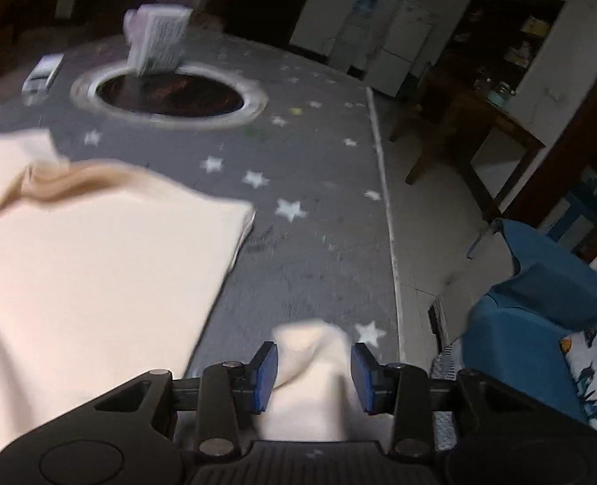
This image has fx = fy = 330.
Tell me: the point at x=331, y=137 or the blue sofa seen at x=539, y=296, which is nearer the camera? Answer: point at x=331, y=137
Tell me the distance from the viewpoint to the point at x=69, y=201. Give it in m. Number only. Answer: 0.22
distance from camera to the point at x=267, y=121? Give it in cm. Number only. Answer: 45
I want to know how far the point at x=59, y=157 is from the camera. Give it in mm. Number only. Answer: 253
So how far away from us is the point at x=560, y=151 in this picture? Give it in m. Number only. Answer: 1.64
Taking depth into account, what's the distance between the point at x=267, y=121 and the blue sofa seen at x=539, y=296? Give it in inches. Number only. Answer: 40
